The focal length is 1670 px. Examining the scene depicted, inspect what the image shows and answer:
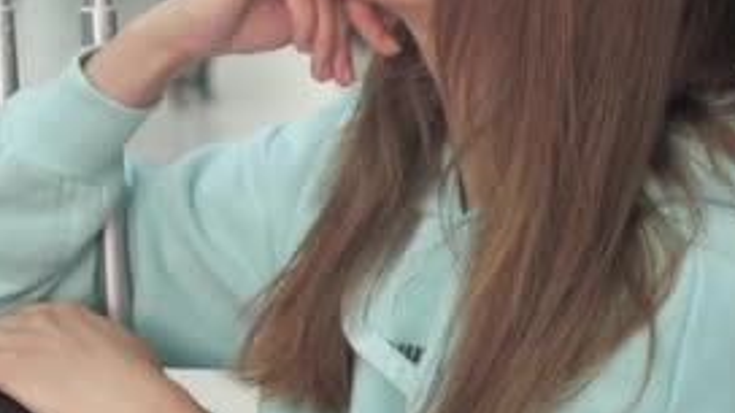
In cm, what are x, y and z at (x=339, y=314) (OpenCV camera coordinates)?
(-2, 7, 116)

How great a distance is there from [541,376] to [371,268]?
0.23m

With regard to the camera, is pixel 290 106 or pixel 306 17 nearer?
pixel 306 17

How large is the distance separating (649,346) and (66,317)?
0.47 m

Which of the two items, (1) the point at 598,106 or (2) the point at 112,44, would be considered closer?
(1) the point at 598,106

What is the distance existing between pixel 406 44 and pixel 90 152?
0.82 feet

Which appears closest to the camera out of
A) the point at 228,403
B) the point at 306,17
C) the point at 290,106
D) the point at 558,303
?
the point at 558,303

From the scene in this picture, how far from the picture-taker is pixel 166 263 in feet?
4.54

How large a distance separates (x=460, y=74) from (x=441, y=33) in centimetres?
3

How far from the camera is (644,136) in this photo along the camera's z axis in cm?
99

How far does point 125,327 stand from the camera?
133 centimetres

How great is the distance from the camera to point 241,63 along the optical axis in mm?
7898

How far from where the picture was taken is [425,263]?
1.12 m

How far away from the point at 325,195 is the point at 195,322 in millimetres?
220

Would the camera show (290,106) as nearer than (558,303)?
No

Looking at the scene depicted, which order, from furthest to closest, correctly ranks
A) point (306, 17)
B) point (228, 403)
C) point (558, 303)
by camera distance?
point (228, 403) > point (306, 17) > point (558, 303)

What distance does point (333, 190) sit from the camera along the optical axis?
4.00 feet

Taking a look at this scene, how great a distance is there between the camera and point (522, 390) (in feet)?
3.08

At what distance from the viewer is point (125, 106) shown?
4.04 ft

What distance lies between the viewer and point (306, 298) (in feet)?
3.83

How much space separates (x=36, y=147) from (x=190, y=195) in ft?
0.61

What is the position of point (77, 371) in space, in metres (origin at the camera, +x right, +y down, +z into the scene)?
(-0.20, 0.11, 1.14)

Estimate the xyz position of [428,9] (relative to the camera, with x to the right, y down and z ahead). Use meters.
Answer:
(0.04, -0.13, 1.08)
